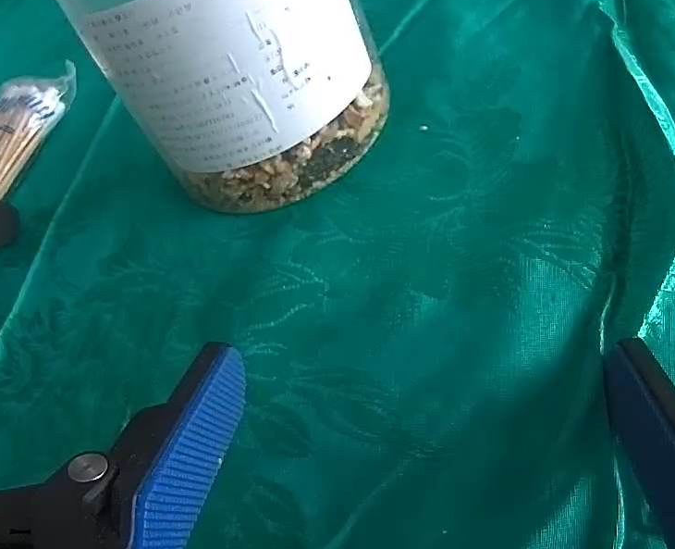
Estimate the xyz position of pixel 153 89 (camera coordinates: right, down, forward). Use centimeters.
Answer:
(-4.9, -4.6, 13.7)

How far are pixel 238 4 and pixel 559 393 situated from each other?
0.370 ft

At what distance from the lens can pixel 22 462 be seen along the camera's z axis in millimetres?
152

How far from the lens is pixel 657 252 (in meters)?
0.117

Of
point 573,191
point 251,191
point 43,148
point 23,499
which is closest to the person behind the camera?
point 23,499

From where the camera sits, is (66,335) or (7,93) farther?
(7,93)

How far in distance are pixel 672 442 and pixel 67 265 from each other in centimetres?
19.4

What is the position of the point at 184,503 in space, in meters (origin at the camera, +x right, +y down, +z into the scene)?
(-0.027, 0.039, 0.089)

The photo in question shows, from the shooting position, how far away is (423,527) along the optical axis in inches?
4.26

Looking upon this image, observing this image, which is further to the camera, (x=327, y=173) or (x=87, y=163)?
(x=87, y=163)

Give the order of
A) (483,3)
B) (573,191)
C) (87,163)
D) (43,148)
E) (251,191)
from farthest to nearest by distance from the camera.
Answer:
(43,148) > (87,163) > (483,3) > (251,191) > (573,191)

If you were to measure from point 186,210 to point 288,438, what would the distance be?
0.090 meters

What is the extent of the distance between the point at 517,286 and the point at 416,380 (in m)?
0.033

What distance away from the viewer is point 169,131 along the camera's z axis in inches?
5.96

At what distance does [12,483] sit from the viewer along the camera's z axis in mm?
149

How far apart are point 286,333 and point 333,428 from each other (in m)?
0.030

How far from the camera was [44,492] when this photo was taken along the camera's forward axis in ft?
0.240

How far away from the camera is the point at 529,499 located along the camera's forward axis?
0.338 feet

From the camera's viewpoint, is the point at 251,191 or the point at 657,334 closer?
the point at 657,334

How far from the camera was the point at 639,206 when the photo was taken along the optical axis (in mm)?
127

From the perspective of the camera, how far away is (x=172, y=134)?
0.497 ft

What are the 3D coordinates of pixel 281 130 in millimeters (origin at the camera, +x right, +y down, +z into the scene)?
(-16, -38, 150)

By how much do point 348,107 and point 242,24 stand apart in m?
0.043
